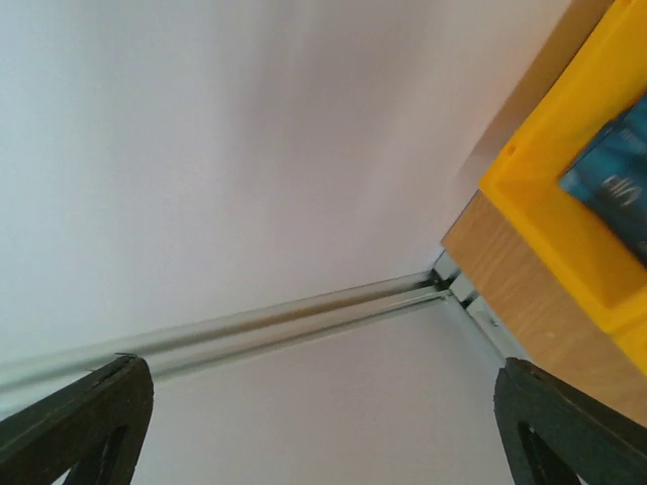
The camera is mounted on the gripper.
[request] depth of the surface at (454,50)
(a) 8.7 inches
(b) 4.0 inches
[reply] a
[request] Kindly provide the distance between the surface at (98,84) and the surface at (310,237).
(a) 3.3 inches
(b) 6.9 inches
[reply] b
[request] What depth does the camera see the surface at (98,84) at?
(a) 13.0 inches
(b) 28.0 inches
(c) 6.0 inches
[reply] c
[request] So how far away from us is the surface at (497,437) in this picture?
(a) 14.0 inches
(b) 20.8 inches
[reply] a
